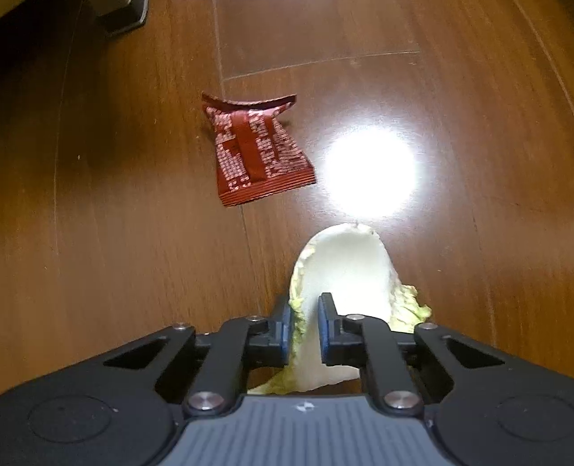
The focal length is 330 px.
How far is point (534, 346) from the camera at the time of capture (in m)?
0.180

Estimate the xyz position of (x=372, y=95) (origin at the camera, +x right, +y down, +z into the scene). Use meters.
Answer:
(0.058, -0.095, 0.210)

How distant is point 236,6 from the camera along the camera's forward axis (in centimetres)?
22.7

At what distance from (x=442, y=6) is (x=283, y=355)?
0.984 feet

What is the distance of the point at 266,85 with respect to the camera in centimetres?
21.5

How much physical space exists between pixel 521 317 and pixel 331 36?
0.247m

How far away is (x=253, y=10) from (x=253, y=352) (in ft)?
0.829

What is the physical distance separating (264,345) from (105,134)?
209mm

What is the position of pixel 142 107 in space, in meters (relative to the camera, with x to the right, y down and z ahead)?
(-0.108, -0.092, 0.218)

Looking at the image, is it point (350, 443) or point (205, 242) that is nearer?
point (350, 443)

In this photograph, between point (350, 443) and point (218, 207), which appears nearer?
point (350, 443)

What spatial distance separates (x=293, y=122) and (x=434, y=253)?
124mm

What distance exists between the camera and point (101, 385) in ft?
0.196

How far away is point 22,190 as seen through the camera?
0.703ft

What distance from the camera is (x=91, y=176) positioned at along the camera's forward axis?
212 millimetres

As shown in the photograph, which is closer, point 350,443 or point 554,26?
point 350,443

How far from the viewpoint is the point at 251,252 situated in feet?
0.656

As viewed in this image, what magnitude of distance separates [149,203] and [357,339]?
16.5cm

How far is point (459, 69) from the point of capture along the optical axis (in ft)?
0.689

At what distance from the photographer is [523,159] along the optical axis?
198 millimetres

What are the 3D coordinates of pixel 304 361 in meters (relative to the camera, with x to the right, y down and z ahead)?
(0.007, 0.055, 0.135)
